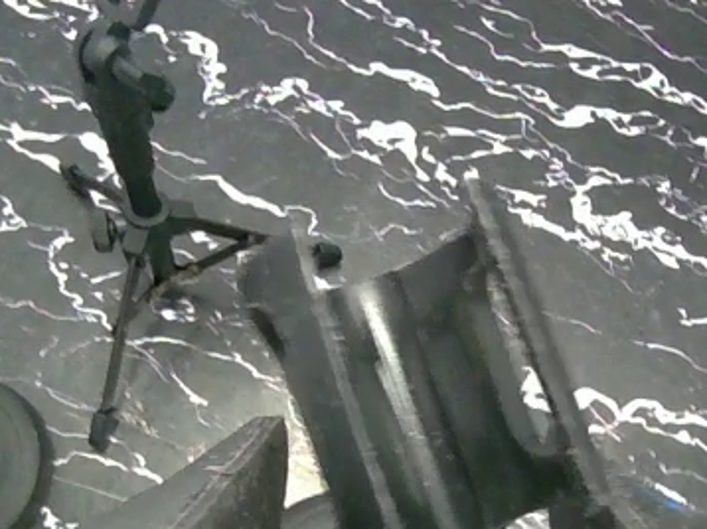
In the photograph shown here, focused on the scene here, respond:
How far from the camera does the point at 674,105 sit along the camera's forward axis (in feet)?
1.920

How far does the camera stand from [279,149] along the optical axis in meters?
0.532

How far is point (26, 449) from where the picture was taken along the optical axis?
0.408 meters

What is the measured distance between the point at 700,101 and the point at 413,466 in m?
0.564

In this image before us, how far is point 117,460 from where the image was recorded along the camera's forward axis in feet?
1.389

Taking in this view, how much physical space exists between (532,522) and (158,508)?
36.8cm

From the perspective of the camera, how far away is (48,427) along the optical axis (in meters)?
0.430

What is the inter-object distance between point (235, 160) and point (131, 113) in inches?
7.85

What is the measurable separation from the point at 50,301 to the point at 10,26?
212 mm

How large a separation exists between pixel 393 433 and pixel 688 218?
1.583ft

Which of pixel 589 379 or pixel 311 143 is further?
pixel 311 143

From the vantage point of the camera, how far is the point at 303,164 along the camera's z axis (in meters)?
0.528

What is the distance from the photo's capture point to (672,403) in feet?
1.528

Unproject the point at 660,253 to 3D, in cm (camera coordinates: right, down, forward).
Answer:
(21.1, -0.8, 51.9)

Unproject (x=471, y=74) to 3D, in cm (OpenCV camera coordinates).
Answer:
(8.7, -13.9, 58.0)

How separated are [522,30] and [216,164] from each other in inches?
10.30

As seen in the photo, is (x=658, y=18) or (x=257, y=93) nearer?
(x=257, y=93)

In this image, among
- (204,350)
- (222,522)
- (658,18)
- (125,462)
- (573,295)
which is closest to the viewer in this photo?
(222,522)

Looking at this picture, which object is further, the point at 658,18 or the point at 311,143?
the point at 658,18

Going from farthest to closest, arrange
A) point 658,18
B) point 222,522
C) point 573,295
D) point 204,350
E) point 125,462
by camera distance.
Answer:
point 658,18 → point 573,295 → point 204,350 → point 125,462 → point 222,522

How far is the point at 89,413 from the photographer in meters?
0.435

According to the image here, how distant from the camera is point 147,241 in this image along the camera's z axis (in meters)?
0.398

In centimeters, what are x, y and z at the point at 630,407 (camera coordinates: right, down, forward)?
(17.3, 8.9, 46.2)
